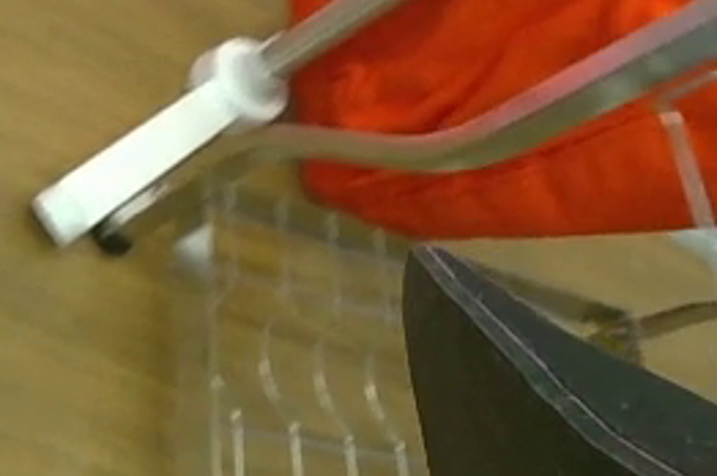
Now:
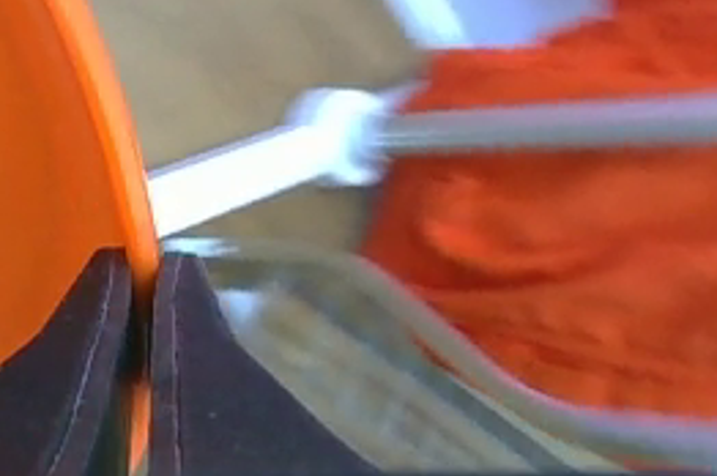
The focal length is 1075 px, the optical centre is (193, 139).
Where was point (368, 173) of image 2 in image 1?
[275, 104]
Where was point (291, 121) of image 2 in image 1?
[193, 84]
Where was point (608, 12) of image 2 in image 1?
out of view
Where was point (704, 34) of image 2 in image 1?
out of view
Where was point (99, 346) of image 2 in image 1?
on the gripper
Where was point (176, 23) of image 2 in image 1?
[50, 36]
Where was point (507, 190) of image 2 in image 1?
[389, 55]
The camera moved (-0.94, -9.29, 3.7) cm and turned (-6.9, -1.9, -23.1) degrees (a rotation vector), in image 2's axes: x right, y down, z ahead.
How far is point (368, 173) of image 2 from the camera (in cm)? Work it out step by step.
In image 1: (275, 104)
Lens distortion: small
Corrected for the turn = (275, 104) rotated by (6.9, 1.9, 23.1) degrees = (344, 19)
Disparity in y = 19 - 173 = -154 px
Pixels from centre = 19 - 139 = -120 px
Depth = (focal length · move down - pixels from centre · move ahead) / disparity = (1075 · (-9.29) - (-120) · 3.7) / (-154) = (-9986.75 - (-444)) / (-154) = -9542.75 / (-154) = 62.0 cm
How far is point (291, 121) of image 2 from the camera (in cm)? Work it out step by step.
In image 1: (193, 84)
Lens distortion: small
Corrected for the turn = (193, 84) rotated by (6.9, 1.9, 23.1) degrees = (276, -32)
Disparity in y = -32 - 121 = -153 px
Pixels from centre = -32 - 139 = -171 px
Depth = (focal length · move down - pixels from centre · move ahead) / disparity = (1075 · (-9.29) - (-171) · 3.7) / (-153) = (-9986.75 - (-632.7)) / (-153) = -9354.05 / (-153) = 61.1 cm
